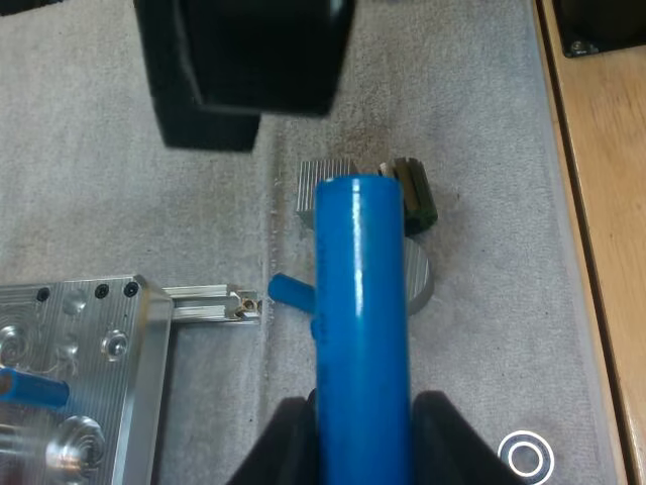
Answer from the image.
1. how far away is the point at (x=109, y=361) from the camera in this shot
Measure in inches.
roughly 15.5 inches
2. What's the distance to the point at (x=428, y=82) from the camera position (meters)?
roughly 0.466 meters
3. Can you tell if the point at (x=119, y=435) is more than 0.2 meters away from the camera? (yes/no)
yes
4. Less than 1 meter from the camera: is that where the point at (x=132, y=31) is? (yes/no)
yes
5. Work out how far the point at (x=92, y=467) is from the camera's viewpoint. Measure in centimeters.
roughly 37.2 centimeters
